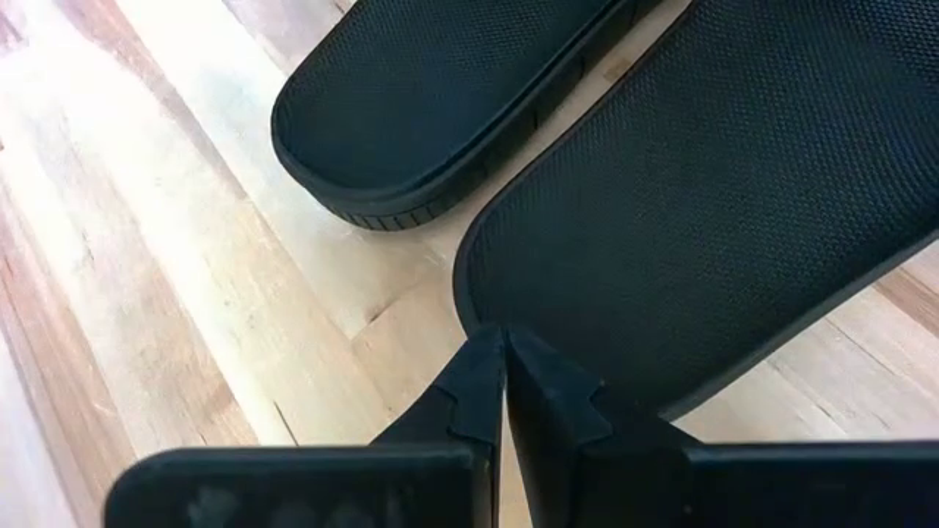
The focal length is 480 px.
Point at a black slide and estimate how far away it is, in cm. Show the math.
Pixel: (728, 198)
Edge pixels: (634, 68), (811, 321)
Size in pixels = √((811 − 634)² + (321 − 68)²) = 309 px
Physical size ≈ 8.6 cm
Distance from the camera = focal length × physical size ÷ size in pixels = 480 × 8.6 ÷ 309 = 13.4 cm
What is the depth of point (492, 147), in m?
0.152
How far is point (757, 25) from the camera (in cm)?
13.8
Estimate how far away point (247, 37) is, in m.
0.227
